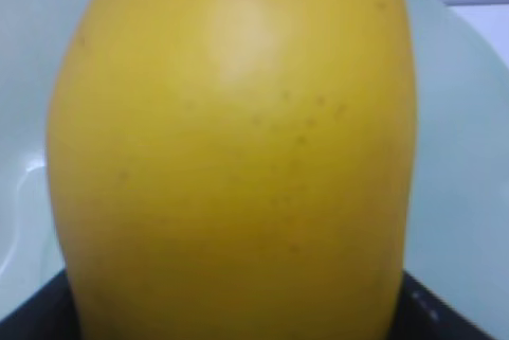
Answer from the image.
Operator: Which way should you move, and how far in each direction, so you point directly at the mango at [237, 185]?
Options: 0.0 inches to the right, 1.8 inches down | 0.0 inches to the right, 1.8 inches up
Robot: 0.0 inches to the right, 1.8 inches up
Operator: In this picture, how far from the camera is the mango at [237, 185]?
Options: 1.9 inches | 2.7 inches | 0.9 inches | 1.3 inches
Robot: 2.7 inches
